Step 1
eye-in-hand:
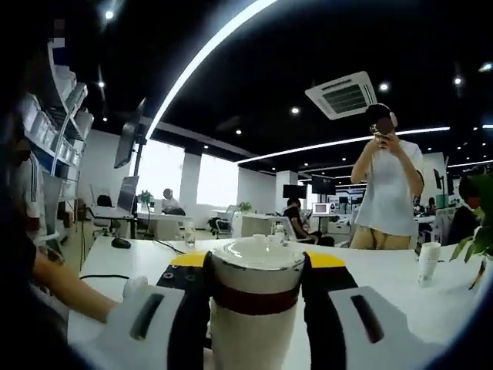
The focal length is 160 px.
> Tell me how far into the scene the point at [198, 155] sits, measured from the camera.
484 cm.
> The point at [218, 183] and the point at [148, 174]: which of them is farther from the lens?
The point at [218, 183].
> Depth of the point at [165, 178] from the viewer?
403 cm.
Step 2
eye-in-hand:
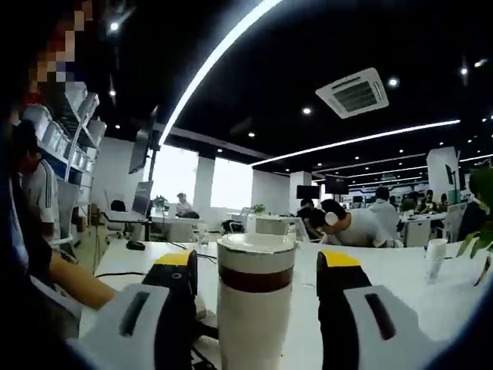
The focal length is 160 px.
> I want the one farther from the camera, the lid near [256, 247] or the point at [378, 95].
The point at [378, 95].
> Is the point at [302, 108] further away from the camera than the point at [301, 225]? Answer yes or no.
Yes.
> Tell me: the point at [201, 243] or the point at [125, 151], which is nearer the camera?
The point at [201, 243].
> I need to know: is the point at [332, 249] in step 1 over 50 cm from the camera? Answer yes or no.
Yes.
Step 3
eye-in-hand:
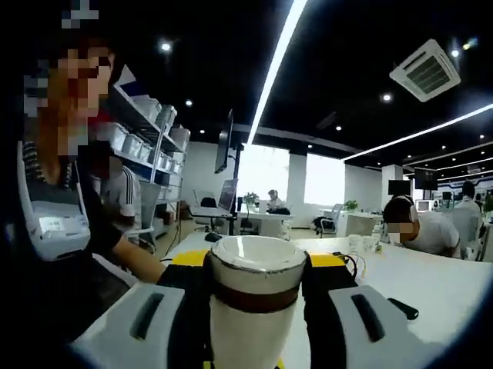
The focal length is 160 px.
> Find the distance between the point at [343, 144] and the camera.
405 cm.
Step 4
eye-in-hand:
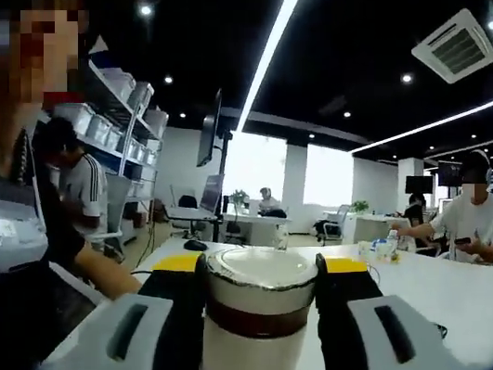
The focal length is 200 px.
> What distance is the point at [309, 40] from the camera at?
187 cm.
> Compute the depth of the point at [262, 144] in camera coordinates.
480 cm.
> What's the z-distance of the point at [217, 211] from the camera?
112 cm.
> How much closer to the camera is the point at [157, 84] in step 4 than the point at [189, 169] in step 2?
130 cm.
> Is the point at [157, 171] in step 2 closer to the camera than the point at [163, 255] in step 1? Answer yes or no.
No.
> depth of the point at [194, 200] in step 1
451 cm.
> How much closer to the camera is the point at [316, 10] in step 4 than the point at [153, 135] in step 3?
72 cm.
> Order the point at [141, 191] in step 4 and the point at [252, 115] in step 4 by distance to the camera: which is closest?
The point at [141, 191] in step 4.
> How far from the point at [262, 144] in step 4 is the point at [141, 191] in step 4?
305 cm.
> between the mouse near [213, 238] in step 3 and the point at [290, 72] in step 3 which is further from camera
The point at [290, 72] in step 3.
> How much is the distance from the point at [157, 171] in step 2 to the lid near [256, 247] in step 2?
467 cm.
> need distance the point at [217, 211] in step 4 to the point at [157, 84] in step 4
336 cm.
